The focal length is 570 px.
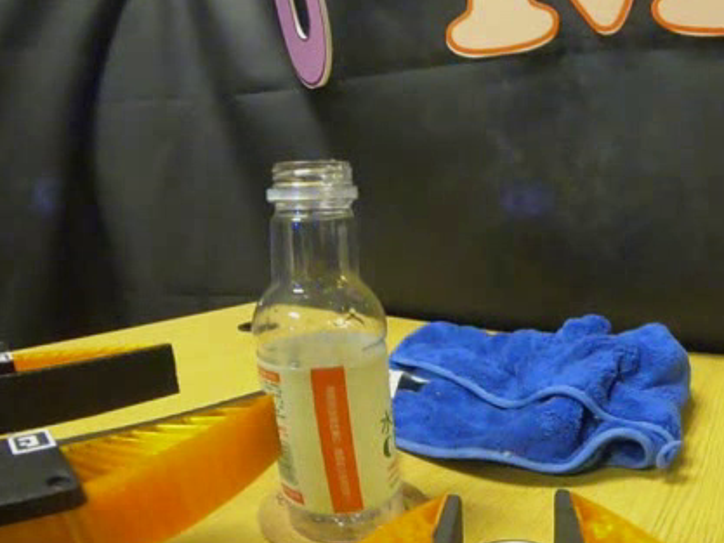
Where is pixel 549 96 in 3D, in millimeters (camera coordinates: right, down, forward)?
(184, -205, 524)

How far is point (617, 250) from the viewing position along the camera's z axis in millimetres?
522

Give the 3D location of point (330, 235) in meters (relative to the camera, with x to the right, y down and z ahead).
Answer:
(-0.013, -0.017, 0.229)

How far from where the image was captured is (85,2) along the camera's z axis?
865 millimetres

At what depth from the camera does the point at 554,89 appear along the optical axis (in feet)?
1.698

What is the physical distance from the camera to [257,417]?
0.224 m

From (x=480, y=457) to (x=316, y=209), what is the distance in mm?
197

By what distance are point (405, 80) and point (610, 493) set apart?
534 mm

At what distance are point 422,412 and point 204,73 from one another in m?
0.695

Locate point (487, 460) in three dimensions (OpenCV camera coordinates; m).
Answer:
(0.076, 0.141, 0.341)

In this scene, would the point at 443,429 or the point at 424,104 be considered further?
the point at 424,104

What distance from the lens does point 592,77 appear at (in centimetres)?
48.9

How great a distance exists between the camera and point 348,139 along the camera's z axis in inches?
27.17

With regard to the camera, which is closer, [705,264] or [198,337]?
[705,264]

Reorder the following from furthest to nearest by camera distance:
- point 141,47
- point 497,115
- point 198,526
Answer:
point 141,47 > point 497,115 > point 198,526

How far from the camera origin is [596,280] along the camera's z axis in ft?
1.793

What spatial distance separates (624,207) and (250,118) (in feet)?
1.760

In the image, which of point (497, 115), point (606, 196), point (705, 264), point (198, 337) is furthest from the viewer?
point (198, 337)

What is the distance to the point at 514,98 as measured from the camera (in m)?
0.547

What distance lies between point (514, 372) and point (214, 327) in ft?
1.592

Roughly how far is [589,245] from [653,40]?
248 mm

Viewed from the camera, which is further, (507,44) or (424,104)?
(424,104)

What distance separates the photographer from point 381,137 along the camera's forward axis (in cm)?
66.1
